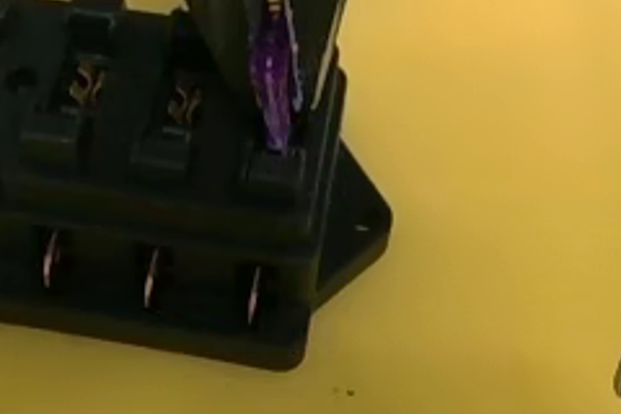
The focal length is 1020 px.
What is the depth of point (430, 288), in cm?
15.7
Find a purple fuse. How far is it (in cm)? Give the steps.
Location: (272, 45)
Endpoints: (271, 6), (271, 148)
Span in pixels = 148 - 6 = 142 px
Real span: about 1.8 cm
Distance from the camera = focal length * real span / span in pixels = 1020 * 1.8 / 142 = 12.9 cm
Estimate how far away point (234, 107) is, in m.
0.135
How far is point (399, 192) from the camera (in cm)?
16.7
